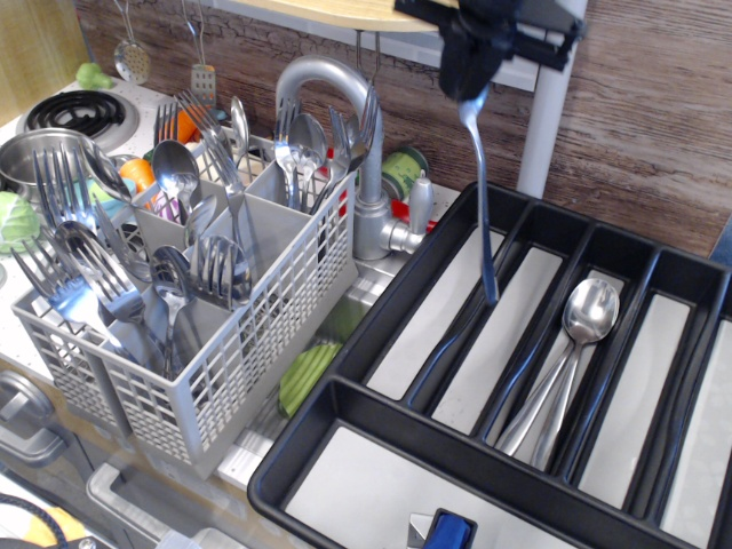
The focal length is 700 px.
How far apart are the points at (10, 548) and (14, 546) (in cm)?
0.1
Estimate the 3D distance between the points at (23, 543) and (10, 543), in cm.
0.5
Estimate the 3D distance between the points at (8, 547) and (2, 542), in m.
0.003
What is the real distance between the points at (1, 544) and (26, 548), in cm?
1.0
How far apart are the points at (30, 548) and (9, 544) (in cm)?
0.8
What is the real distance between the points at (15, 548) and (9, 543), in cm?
0.3
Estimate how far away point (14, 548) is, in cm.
25.1
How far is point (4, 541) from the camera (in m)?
0.253
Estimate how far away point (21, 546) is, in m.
0.251
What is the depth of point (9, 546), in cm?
25.1
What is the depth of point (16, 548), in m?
0.251
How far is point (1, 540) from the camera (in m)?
0.253
